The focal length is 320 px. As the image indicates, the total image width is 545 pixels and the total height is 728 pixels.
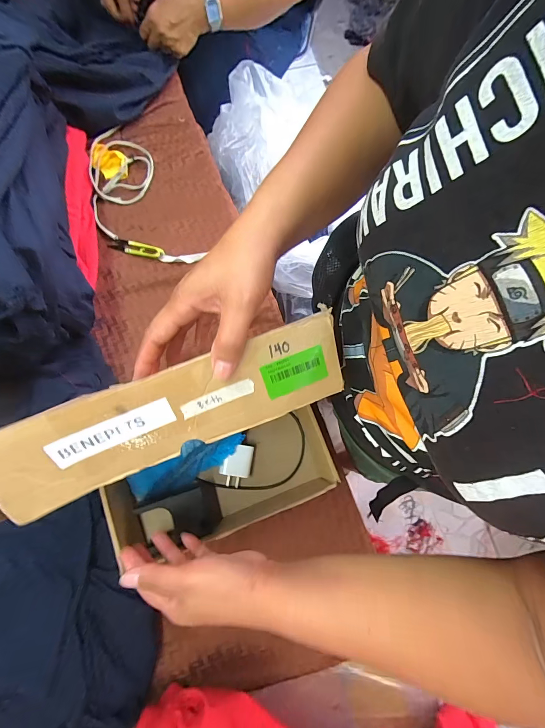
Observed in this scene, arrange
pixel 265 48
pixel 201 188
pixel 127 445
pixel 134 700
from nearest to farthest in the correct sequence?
pixel 127 445 → pixel 134 700 → pixel 201 188 → pixel 265 48

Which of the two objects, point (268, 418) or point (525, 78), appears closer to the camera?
point (525, 78)

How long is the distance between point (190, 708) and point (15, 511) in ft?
0.98

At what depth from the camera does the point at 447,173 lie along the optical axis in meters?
0.16

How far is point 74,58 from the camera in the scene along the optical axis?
552mm

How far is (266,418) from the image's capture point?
256mm

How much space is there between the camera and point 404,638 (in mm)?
212

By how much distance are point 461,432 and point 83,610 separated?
45.0 cm

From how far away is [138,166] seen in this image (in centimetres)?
59.0

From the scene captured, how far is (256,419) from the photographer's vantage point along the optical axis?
0.25 m

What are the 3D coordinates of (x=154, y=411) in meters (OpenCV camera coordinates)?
(-0.084, 0.034, 0.228)

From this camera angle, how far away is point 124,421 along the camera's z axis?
0.22 metres

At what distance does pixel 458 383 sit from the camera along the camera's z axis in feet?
0.56

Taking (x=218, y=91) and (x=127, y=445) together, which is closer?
(x=127, y=445)

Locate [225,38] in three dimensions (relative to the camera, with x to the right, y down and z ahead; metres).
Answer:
(-0.100, -0.686, 0.672)

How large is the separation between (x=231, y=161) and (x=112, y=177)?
241 mm

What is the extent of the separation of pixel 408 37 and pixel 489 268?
0.571 feet

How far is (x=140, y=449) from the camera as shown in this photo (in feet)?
0.78

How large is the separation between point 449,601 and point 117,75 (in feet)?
2.87

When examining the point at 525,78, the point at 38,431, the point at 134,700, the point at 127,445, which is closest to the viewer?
the point at 525,78

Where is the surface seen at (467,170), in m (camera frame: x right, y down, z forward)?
(0.095, -0.095, 0.157)

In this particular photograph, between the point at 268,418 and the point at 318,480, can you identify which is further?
the point at 318,480

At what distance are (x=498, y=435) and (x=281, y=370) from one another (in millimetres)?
138
